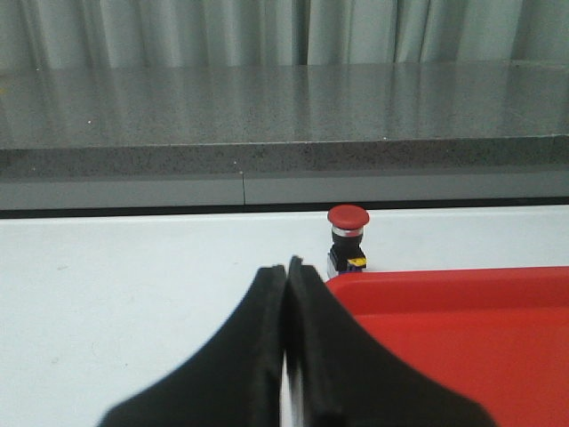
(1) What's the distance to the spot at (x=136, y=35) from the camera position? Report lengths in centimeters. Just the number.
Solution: 105.2
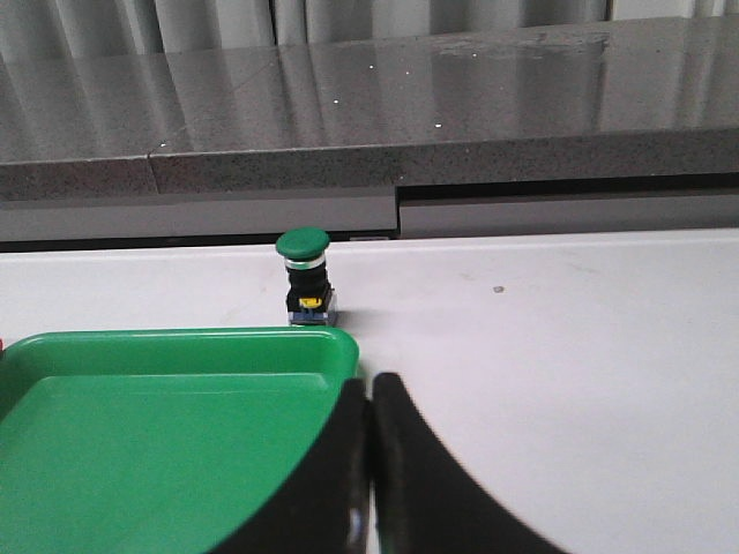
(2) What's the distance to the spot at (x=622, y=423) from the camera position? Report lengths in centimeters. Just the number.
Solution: 33.4
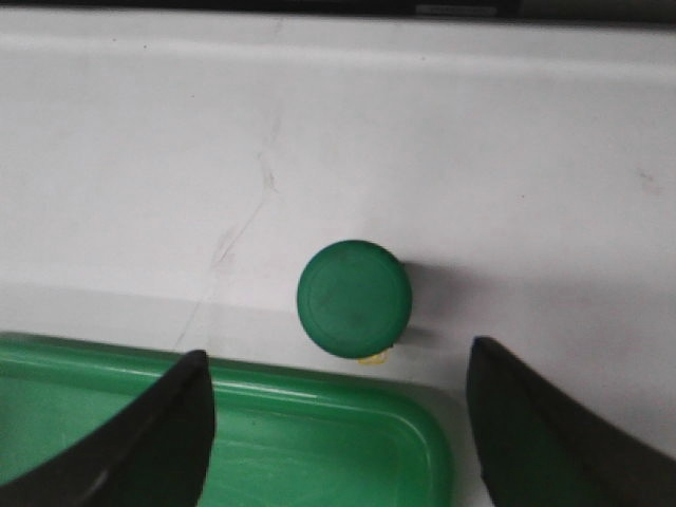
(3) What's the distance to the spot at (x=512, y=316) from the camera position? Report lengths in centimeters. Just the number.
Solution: 23.6
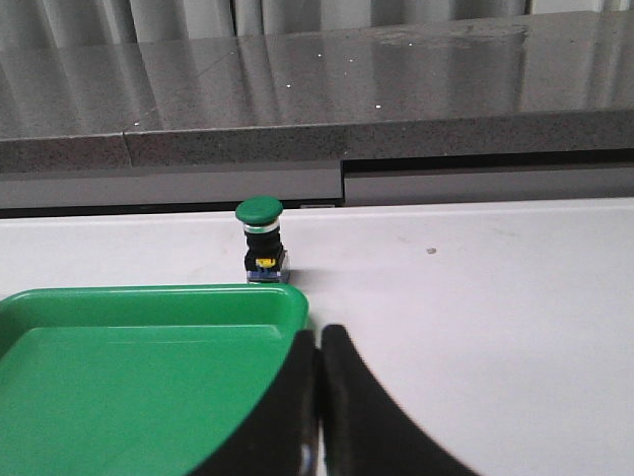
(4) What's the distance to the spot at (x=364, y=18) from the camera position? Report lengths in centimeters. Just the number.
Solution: 101.0
